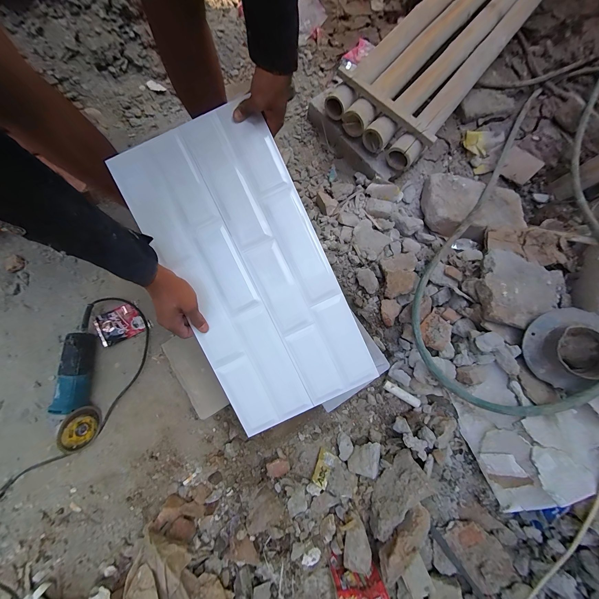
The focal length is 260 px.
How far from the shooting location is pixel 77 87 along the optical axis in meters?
0.716

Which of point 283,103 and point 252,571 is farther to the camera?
point 252,571

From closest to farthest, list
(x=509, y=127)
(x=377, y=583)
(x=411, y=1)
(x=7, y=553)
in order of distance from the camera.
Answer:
(x=377, y=583) → (x=7, y=553) → (x=509, y=127) → (x=411, y=1)

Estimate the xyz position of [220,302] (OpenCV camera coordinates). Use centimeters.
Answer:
(-15.3, 0.6, 50.9)

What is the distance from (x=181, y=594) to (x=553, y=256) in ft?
3.727

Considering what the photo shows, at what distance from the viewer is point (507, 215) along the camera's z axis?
30.35 inches

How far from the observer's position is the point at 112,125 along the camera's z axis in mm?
759

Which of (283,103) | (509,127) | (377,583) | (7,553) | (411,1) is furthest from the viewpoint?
(411,1)

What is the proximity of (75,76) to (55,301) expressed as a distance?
0.613 metres

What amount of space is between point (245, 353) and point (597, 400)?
28.31 inches

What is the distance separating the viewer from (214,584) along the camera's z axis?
0.504 metres

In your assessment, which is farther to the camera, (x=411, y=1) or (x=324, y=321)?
(x=411, y=1)

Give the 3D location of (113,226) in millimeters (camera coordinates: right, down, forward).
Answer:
(-283, -111, 399)

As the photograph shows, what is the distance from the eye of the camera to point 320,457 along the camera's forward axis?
0.628 m

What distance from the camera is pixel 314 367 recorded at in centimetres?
52.9

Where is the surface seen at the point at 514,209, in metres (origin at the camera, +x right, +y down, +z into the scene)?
(0.642, -0.268, 0.783)

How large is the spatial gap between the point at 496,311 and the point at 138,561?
3.005 feet

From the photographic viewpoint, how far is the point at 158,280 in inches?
17.44

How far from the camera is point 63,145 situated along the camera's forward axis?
0.435 meters

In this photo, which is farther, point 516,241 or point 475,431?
point 516,241

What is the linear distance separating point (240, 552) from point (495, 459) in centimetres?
56.5

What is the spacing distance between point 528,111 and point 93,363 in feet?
5.395

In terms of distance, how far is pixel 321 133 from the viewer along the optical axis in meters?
0.888
